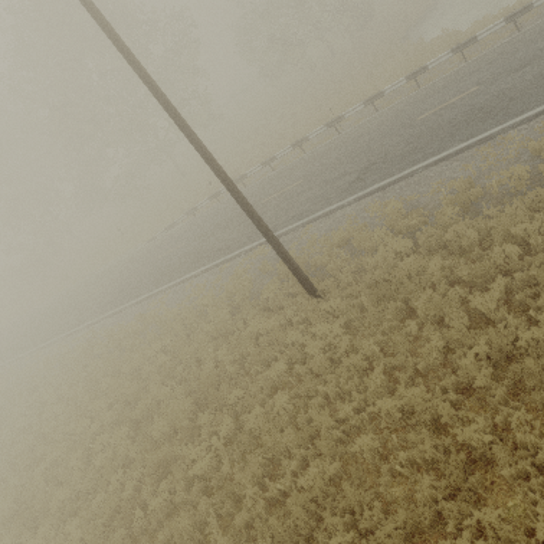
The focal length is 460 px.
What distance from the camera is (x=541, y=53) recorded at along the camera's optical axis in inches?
635

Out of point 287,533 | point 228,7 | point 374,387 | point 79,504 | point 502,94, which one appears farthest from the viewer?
point 228,7

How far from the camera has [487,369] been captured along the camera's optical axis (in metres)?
8.89

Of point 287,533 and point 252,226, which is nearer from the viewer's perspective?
point 287,533

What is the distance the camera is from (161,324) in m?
18.2

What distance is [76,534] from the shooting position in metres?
11.4

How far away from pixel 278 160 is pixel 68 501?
19.8 metres

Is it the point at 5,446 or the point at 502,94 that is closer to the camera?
the point at 502,94

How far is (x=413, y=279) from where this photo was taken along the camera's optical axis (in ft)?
37.9

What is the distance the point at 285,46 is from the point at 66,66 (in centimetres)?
1616

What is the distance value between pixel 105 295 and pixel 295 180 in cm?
1294

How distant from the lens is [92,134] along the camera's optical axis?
30827 mm

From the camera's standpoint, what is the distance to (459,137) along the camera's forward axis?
1532 cm

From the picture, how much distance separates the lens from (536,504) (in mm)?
6870

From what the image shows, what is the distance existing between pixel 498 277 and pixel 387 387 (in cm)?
313

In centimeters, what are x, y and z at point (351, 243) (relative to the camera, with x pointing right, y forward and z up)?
(239, 1466, 90)

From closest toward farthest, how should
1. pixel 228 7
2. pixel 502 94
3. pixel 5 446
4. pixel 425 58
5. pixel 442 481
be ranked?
pixel 442 481 → pixel 502 94 → pixel 5 446 → pixel 425 58 → pixel 228 7

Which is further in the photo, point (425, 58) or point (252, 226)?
point (425, 58)

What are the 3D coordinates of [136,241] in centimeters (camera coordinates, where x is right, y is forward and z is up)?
(-1009, 3277, 230)

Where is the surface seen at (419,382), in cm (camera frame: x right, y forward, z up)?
(278, 934, -211)
